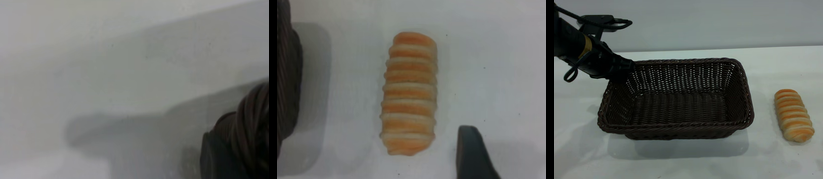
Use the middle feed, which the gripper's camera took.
Measured across, the bread @ (409, 93) comes to 2.4 in.
In this image, the depth of the bread @ (409, 93) is roughly 12.2 in.
In real life, the bread @ (409, 93) is about 5.6 in long.
